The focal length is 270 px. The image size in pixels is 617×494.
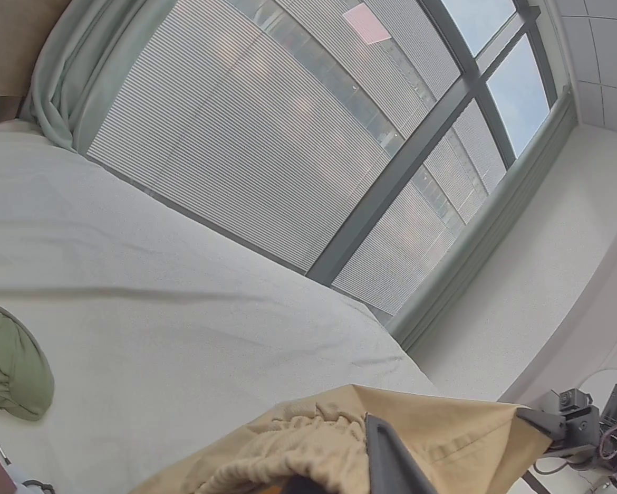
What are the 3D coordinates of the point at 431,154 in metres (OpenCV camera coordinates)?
(0.712, -0.566, 1.498)

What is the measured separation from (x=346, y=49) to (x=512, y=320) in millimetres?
2009

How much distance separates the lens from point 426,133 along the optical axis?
1.441m

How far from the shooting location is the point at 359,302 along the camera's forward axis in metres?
1.675

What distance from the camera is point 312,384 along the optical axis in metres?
0.598

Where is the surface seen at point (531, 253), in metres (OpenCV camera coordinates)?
(1.691, 0.011, 1.673)

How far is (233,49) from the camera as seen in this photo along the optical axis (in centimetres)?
101.1

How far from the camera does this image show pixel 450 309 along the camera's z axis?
1.944m

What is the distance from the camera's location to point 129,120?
3.202 feet

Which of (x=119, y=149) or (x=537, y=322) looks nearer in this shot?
(x=119, y=149)

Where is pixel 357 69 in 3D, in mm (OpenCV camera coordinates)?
(218, -893, 1236)

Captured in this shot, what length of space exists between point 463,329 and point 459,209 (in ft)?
2.993

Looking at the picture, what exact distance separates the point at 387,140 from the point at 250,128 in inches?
30.03

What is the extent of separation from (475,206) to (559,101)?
4.347ft

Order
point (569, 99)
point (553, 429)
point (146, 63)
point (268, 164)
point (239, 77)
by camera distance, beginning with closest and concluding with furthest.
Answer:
point (553, 429) < point (146, 63) < point (239, 77) < point (268, 164) < point (569, 99)

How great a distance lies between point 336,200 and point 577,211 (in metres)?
1.906

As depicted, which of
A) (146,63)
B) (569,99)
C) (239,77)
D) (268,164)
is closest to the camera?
(146,63)

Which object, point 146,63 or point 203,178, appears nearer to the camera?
point 146,63

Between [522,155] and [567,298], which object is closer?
[567,298]

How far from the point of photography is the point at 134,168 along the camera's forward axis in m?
1.064

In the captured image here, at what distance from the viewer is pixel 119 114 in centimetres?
94.7

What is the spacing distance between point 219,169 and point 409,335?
1.680m

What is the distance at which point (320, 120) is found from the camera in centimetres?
129.3
